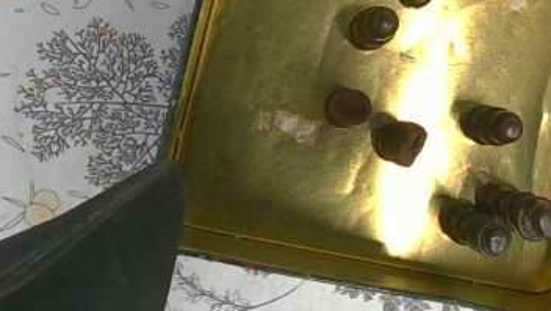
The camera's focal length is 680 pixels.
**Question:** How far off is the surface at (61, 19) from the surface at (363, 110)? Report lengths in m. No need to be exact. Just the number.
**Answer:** 0.12

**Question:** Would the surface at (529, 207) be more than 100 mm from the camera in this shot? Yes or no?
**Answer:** yes

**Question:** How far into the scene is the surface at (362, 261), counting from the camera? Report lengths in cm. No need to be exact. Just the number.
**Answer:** 27

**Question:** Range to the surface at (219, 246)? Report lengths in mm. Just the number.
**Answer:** 249

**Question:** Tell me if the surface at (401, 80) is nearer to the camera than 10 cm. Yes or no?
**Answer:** no

